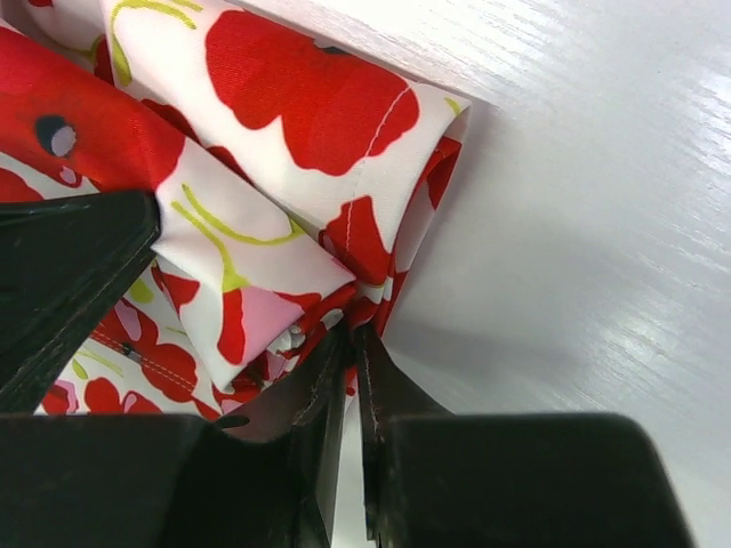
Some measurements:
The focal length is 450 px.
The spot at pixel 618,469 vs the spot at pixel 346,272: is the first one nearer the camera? yes
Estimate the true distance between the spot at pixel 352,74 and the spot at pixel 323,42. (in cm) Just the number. 1.4
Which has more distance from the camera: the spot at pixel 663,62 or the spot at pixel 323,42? spot at pixel 323,42
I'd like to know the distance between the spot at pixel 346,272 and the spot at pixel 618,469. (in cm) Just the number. 9.2
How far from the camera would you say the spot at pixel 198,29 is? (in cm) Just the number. 11.4
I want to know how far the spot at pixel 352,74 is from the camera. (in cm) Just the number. 10.9
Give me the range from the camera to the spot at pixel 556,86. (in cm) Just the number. 10.2
